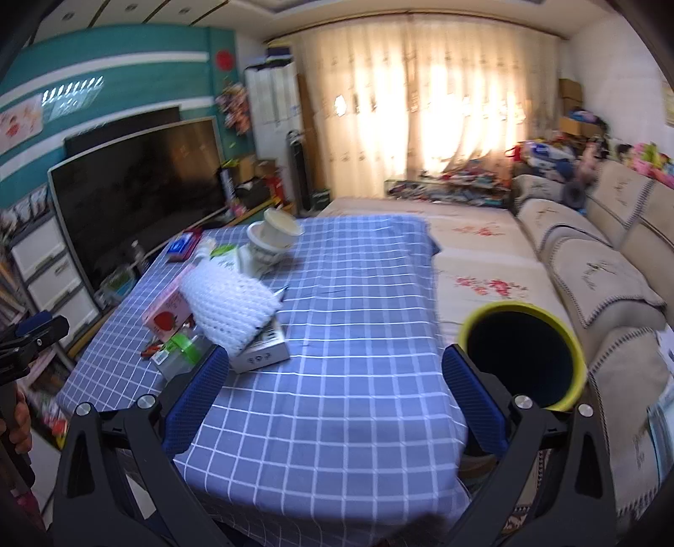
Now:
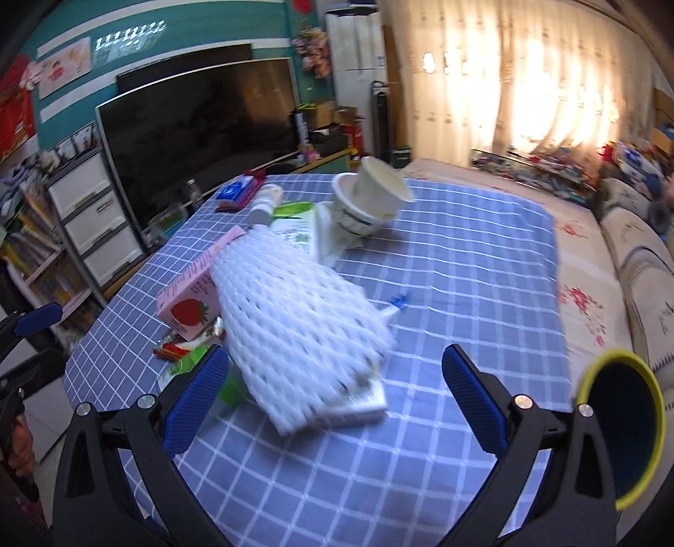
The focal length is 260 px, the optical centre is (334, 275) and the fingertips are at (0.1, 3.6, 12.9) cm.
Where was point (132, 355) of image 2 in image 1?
[122, 364]
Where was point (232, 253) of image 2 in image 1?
[192, 275]
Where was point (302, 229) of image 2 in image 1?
[229, 260]
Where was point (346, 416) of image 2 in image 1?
[265, 355]
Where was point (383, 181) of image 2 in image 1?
[280, 224]
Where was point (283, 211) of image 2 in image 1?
[217, 252]
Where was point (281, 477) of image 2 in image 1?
[233, 404]
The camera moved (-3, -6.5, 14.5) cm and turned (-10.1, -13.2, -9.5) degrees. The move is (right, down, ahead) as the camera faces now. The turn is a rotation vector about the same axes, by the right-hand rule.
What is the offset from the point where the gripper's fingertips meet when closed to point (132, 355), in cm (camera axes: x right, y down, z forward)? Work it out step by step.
In image 1: (122, 364)
Lens distortion: too large to triangulate
Depth ≈ 22.9 cm
Right of the camera ≈ -24.3 cm
Down from the camera ≈ 9.6 cm
Offset = (right, down, depth) - fingertips = (-24.3, 9.6, 22.9) - (0.1, 3.6, 12.9) = (-24.4, 6.0, 10.0) cm
Between the fingers? no
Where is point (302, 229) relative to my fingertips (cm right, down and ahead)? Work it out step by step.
In image 1: (229, 260)
Lens distortion: too large to triangulate
Depth ≈ 22.7 cm
Right of the camera = (x - centre x) × depth / focal length = (302 - 334) × 22.7 / 260 = -2.8 cm
Down from the camera = (y - centre y) × depth / focal length = (229 - 275) × 22.7 / 260 = -4.0 cm
Offset = (right, down, depth) - fingertips = (-2.8, -4.0, 22.7) - (0.1, 3.6, 12.9) = (-2.9, -7.6, 9.8) cm
Between the fingers? no
